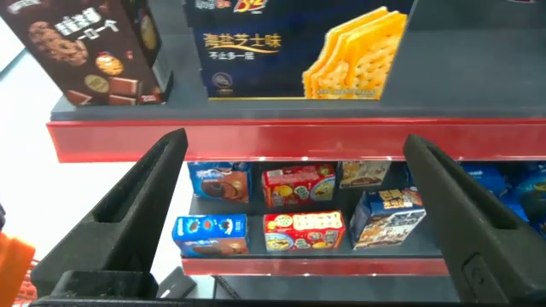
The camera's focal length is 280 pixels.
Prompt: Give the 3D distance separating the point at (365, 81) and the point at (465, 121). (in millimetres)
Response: 91 mm

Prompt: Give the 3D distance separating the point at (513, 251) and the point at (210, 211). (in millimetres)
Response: 559 mm

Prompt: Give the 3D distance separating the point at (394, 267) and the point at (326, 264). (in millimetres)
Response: 131 mm

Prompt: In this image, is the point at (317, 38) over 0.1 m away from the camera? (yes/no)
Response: yes

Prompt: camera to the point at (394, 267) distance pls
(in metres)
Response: 0.532 m

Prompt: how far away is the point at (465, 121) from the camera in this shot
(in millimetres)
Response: 233 mm

